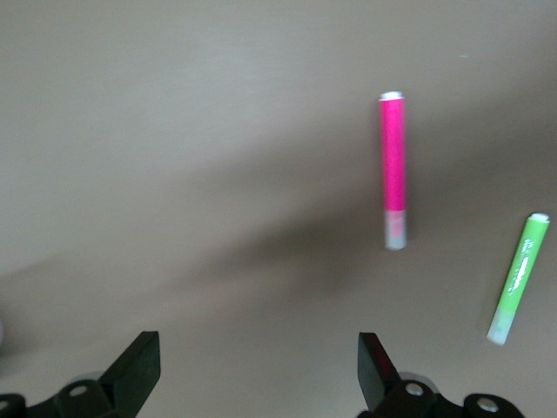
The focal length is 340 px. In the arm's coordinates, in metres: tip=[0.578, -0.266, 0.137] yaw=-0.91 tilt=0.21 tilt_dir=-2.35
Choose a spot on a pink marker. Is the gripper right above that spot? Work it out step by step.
Pink marker: at (392, 102)
Where the gripper would land: (264, 240)
Offset right in the image ≈ 0.102 m
Offset up in the image ≈ 0.112 m
Image right, in the arm's axes = (cos(yaw), sin(yaw)) = (cos(-0.91), sin(-0.91)) = (0.614, -0.790)
Image up, in the arm's axes = (-sin(yaw), cos(yaw)) = (0.790, 0.614)
Move = offset right × image right + offset up × image up = 0.102 × (0.614, -0.790) + 0.112 × (0.790, 0.614) = (0.151, -0.012) m
Target = tip + move = (0.578, -0.266) + (0.151, -0.012) = (0.729, -0.278) m
Distance to move = √(0.151² + (-0.012)²) = 0.151 m
Lined up (within 0.02 m)? 0.151 ≥ 0.02, so no
